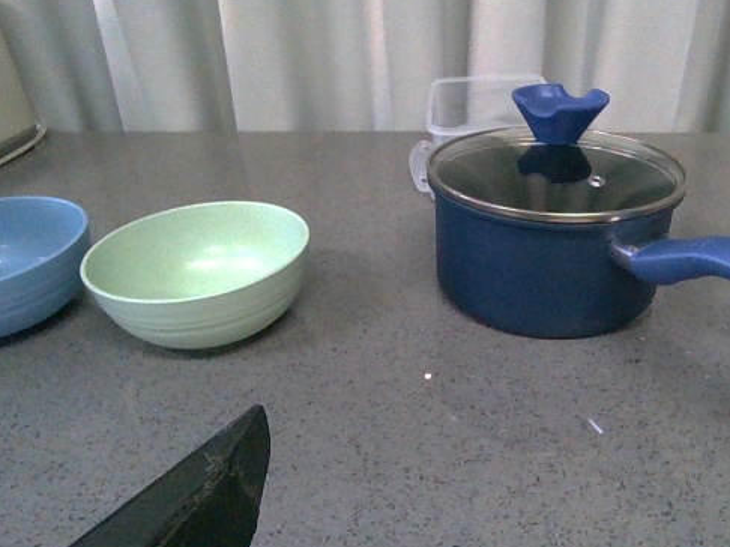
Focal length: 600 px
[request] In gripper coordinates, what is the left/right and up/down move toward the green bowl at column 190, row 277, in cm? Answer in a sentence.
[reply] In the gripper's own frame, pointing the fingers straight at the green bowl at column 190, row 277 calls for a shift of 20.1 cm to the left and 13.9 cm down.
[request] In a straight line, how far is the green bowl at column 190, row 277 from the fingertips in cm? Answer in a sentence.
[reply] Right now, the green bowl is 38.6 cm from the gripper tips.
